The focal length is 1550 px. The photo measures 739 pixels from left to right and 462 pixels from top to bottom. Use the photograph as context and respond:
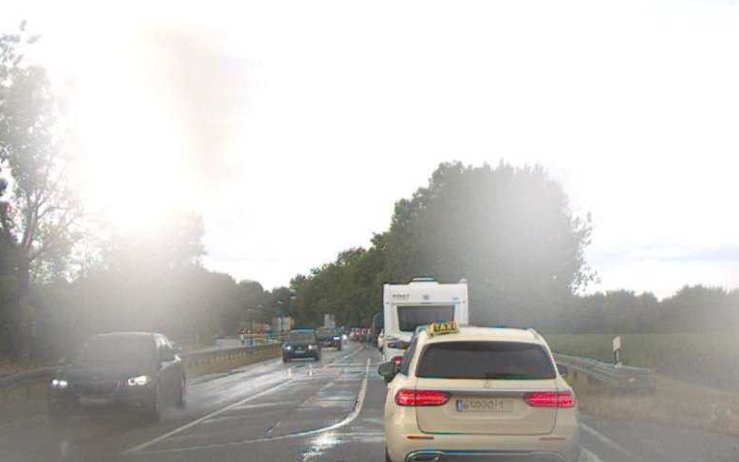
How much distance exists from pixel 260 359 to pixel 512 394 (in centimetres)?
6103

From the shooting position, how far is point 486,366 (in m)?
13.8

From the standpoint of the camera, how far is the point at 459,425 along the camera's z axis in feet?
44.7

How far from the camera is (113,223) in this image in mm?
54488

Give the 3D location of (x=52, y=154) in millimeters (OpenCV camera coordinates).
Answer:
(-11531, -2626, 57420)

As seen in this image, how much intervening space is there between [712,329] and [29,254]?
25.8m

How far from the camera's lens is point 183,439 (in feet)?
69.3

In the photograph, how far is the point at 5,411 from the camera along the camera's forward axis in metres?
29.0

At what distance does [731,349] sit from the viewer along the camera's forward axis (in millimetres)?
51492

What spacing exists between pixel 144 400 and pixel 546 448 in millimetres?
14491

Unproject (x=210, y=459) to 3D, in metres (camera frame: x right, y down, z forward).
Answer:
(-1.84, 2.53, 18.03)

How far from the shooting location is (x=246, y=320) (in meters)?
79.0

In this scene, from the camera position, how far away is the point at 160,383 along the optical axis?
27.0 meters

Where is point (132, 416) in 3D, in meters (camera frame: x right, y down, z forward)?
(-4.17, 3.13, 27.51)

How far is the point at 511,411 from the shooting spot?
13.6 metres
